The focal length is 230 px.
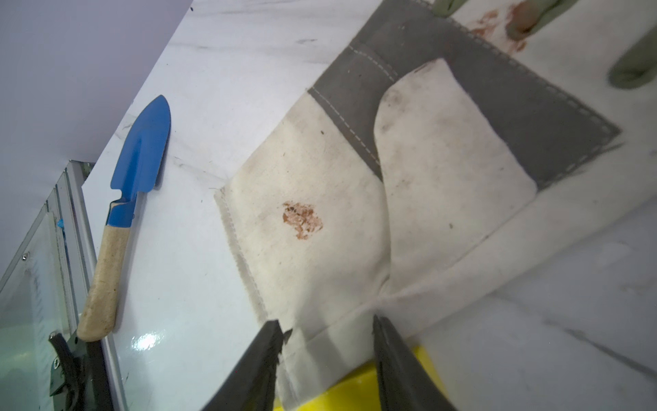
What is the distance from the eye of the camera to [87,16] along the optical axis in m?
0.25

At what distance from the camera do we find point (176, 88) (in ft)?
0.73

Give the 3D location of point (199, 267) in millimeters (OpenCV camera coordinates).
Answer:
(-92, 44, 169)

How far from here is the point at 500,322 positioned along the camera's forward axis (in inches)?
3.52

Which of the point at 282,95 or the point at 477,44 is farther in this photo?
the point at 282,95

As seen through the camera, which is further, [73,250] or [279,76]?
[73,250]

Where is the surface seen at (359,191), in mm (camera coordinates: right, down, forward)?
(18, -5, 116)

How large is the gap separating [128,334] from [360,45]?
0.27 meters

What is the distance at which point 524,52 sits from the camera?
9.4cm

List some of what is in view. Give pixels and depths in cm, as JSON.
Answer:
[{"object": "blue trowel", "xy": [142, 149], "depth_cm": 21.7}]

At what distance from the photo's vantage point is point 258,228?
0.471 ft

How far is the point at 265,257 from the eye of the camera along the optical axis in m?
0.14

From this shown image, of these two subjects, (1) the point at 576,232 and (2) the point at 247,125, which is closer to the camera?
(1) the point at 576,232

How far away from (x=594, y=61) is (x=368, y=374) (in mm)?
143

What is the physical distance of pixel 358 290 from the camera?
0.358ft

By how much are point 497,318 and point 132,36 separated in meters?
0.42

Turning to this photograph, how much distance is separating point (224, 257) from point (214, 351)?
2.23 inches

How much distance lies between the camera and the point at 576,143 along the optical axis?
3.16 inches
